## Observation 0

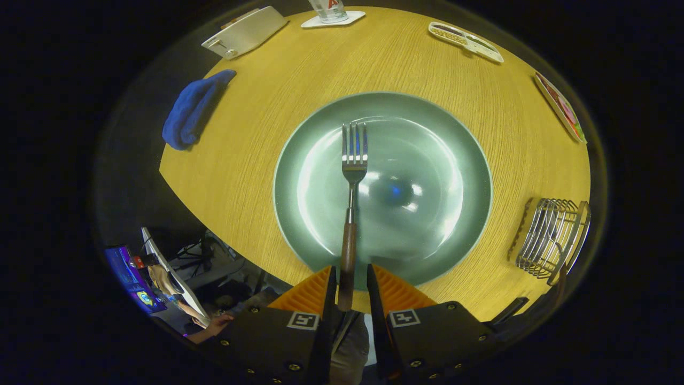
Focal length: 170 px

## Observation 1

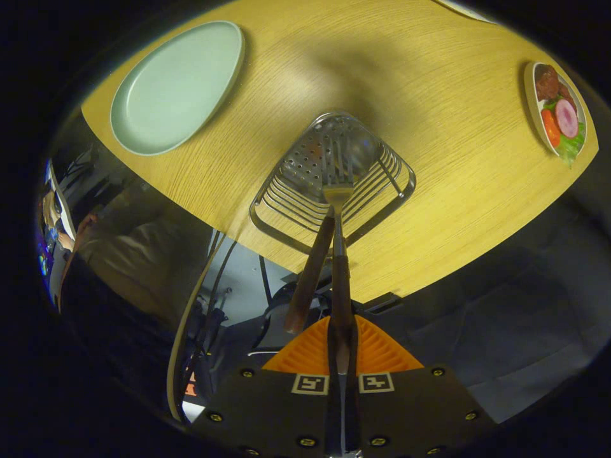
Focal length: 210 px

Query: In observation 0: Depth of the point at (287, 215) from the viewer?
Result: Approximately 15.8 cm.
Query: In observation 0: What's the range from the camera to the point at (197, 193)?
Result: The depth is 22.4 cm.
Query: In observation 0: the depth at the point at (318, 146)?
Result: Its depth is about 16.3 cm.
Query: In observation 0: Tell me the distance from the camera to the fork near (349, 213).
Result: 15.5 cm.
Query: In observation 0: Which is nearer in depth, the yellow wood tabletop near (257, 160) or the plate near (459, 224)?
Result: Pretty sure it's the plate.
